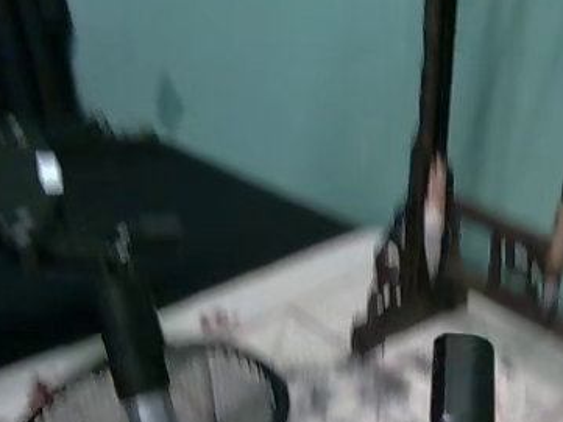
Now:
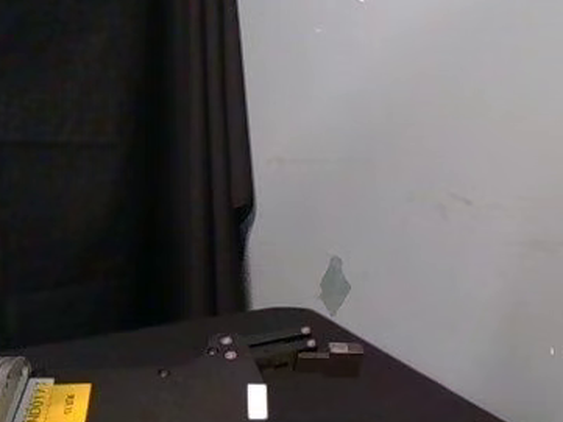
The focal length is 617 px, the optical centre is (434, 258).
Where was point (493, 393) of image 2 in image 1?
[320, 189]
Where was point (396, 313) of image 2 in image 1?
[230, 125]
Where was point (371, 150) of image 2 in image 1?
out of view
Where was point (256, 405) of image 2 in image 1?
[50, 170]
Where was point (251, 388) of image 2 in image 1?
[45, 157]
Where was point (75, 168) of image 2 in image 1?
out of view
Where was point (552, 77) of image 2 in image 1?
out of view
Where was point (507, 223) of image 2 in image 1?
[318, 24]
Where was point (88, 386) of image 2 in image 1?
out of view
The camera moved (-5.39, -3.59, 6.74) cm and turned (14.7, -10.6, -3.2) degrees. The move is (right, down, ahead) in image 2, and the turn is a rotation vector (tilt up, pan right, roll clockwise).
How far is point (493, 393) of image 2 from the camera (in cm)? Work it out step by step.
Match in image 1: (320, 189)
Lens distortion: small
Corrected for the turn = (320, 189) rotated by (-14.7, 10.6, 3.2) degrees = (435, 345)
Parallax in x = 435 - 493 = -58 px
Pixels from centre = 435 - 434 = 1 px
Depth = (focal length * move right - pixels from centre * move ahead) / parallax = (617 * (-5.39) - 1 * 6.74) / (-58) = (-3325.63 - 6.74) / (-58) = -3332.37 / (-58) = 57.5 cm
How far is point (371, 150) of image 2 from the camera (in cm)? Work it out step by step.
Match in image 1: out of view, so can't triangulate
Estimated depth ~ 68.8 cm
